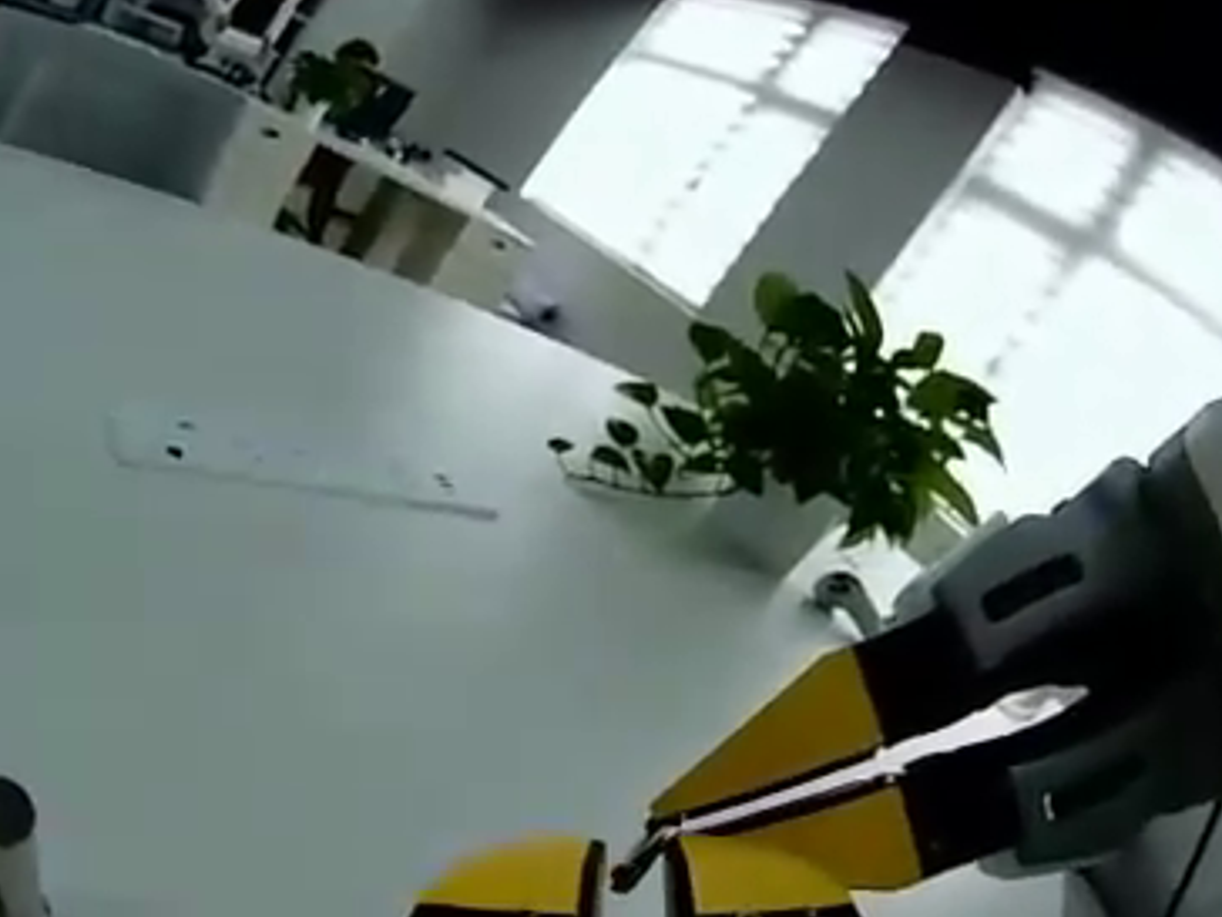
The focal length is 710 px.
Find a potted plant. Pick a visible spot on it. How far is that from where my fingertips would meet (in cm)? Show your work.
Where the fingertips would meet: at (642, 859), depth ~ 11.6 cm
Potted plant: at (817, 428), depth ~ 76.5 cm
Ahead = object depth - fingertip depth = 76.5 - 11.6 = 64.9 cm
Right of the fingertips ~ 21.3 cm
Down from the fingertips ~ -16.8 cm
Straight-line distance = sqrt(ahead**2 + right**2 + down**2) = sqrt(64.9**2 + 21.3**2 + (-16.8)**2) = 70.3 cm
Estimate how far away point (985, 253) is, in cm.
232.5
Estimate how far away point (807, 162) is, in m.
2.786
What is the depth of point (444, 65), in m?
4.388
